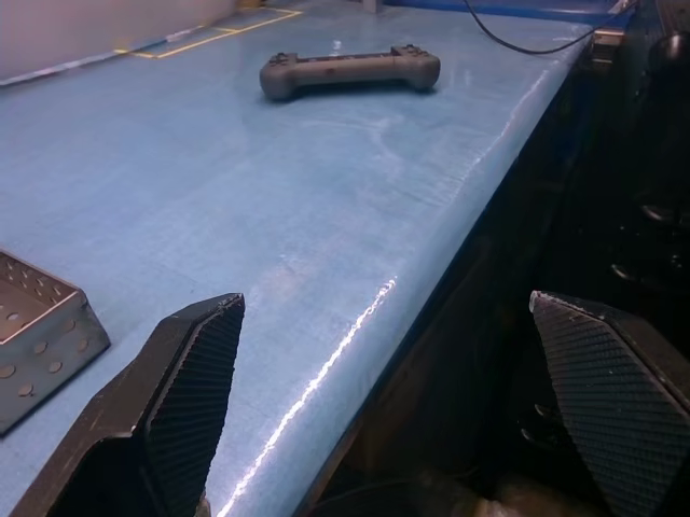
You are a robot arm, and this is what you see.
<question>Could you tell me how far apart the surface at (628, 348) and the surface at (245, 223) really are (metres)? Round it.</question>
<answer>0.27 m</answer>
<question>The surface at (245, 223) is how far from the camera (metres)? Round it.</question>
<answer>0.32 m</answer>
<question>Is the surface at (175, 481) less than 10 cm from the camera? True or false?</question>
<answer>true</answer>
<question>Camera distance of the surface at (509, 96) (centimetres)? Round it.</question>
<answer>49 cm</answer>
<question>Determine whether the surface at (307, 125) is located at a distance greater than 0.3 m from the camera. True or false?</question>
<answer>true</answer>
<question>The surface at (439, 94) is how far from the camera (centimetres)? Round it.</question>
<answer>49 cm</answer>
